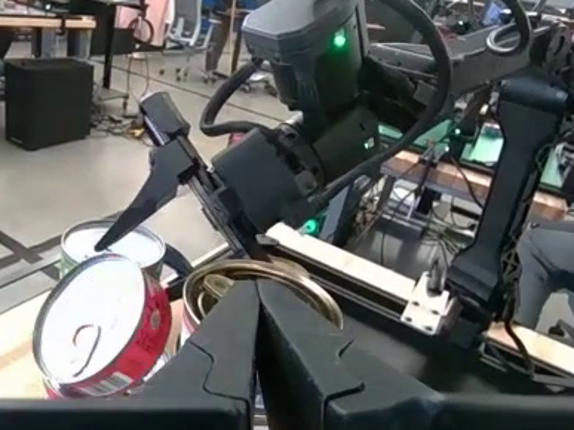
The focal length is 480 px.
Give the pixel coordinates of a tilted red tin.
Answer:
[106, 326]

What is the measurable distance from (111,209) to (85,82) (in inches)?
51.03

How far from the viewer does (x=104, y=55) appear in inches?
176.14

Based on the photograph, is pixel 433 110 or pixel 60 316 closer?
pixel 60 316

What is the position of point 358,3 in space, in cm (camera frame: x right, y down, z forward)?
(4.4, -13.5, 31.8)

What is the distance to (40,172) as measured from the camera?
2995 millimetres

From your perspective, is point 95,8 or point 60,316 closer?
point 60,316

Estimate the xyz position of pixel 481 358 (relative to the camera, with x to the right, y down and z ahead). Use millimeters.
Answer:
(270, 203, 723)

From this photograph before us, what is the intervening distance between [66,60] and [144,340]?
381.7 centimetres

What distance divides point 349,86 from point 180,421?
31.8 cm

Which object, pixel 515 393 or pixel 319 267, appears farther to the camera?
pixel 319 267

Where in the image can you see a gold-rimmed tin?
(294, 279)

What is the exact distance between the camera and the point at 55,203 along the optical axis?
105.38 inches

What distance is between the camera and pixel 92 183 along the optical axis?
3.038 metres

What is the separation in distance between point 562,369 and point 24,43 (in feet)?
13.987

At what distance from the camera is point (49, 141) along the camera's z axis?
3391 millimetres

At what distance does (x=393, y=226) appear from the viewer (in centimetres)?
281.4

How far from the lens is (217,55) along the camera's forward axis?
5442 millimetres

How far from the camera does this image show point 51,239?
7.692ft
